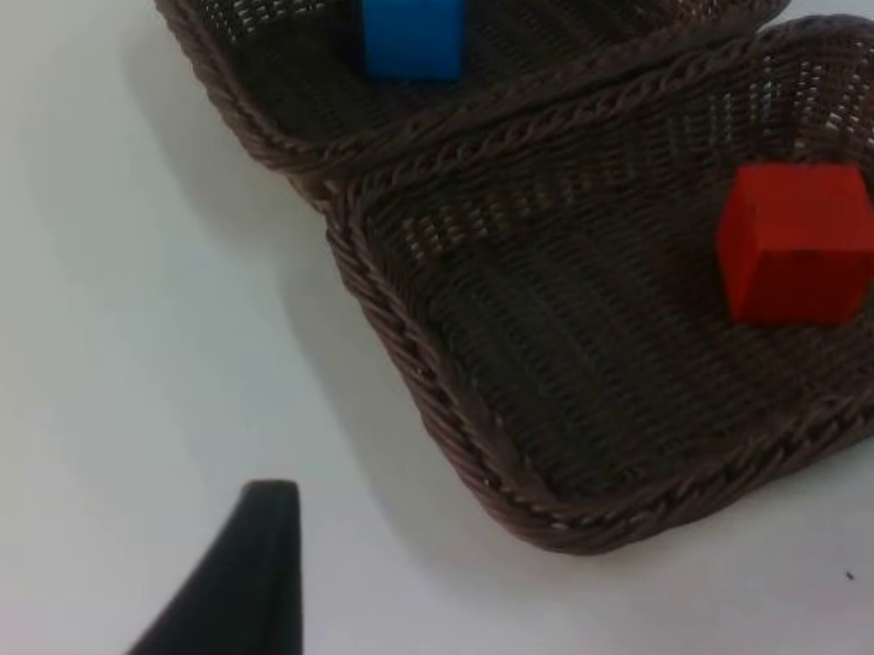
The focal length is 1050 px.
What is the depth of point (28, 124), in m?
0.59
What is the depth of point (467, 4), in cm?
61.1
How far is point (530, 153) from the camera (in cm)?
48.0
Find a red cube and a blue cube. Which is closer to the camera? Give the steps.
Red cube: pixel (797, 241), depth ≈ 42.7 cm
Blue cube: pixel (413, 11), depth ≈ 53.2 cm
Comparison: 42.7 < 53.2
Answer: red cube
